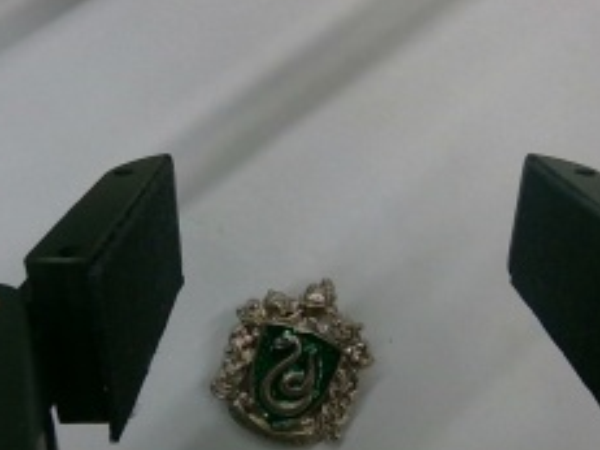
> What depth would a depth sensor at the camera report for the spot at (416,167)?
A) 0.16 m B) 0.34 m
A
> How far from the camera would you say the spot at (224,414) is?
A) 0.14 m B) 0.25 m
A
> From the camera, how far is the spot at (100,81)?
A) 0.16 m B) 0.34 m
A
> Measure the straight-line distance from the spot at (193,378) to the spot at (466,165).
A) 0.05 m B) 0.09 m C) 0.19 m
B
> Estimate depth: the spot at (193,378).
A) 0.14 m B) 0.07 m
A
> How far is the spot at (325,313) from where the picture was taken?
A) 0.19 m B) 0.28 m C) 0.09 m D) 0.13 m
D
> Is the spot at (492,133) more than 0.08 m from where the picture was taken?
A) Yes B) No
A
